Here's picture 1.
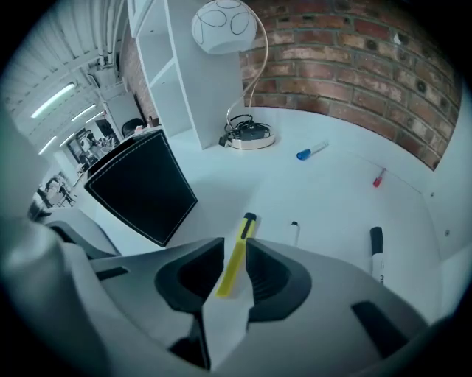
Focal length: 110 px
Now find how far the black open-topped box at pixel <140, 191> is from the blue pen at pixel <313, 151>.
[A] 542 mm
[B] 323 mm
B

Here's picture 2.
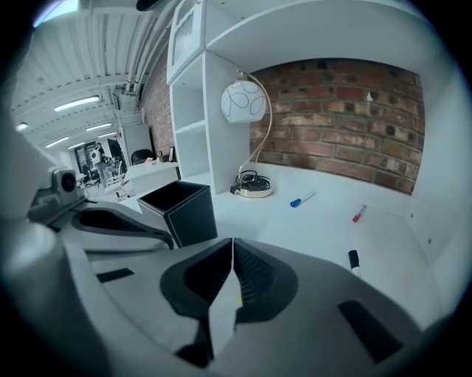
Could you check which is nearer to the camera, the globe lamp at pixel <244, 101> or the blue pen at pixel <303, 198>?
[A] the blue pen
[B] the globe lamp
B

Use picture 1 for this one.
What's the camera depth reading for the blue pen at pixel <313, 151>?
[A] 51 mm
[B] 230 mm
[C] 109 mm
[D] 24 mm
B

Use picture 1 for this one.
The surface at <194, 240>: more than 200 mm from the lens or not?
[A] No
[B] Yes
A

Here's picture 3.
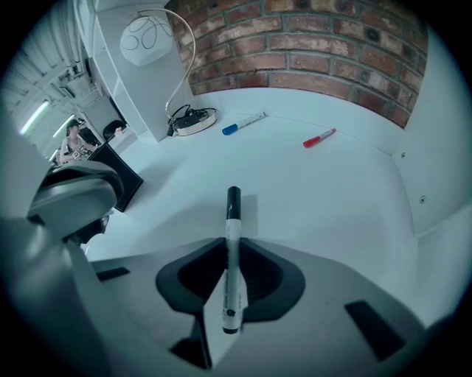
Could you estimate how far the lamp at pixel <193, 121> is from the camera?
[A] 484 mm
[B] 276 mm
B

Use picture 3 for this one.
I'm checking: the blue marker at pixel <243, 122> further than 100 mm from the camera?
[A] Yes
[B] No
A

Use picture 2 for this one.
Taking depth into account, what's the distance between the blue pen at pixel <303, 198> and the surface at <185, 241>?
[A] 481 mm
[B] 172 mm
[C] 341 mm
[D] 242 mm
C

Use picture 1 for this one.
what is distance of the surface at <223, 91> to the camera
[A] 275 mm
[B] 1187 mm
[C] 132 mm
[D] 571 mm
A

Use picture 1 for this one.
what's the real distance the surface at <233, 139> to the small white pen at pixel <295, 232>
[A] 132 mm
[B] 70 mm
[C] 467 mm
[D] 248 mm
D

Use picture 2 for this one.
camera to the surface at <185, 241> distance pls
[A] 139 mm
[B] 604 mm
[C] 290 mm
A

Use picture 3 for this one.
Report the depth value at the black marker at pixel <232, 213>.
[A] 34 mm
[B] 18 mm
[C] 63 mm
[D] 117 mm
D

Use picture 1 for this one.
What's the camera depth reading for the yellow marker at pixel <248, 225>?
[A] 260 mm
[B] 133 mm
B

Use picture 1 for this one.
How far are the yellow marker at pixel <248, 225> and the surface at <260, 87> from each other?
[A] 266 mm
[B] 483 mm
B

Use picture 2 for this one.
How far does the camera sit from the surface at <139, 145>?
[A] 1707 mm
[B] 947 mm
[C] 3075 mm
A

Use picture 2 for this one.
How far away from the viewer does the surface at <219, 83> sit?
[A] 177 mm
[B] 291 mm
B

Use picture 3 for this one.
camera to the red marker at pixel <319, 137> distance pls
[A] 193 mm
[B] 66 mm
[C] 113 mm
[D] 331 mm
A

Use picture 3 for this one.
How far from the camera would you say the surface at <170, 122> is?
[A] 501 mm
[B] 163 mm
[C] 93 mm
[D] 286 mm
D

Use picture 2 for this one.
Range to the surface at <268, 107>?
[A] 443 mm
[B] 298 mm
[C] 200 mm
A

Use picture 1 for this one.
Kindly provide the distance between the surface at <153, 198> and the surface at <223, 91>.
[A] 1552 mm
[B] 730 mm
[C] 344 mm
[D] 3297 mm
C

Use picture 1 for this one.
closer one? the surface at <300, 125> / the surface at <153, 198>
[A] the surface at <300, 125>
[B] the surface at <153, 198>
B

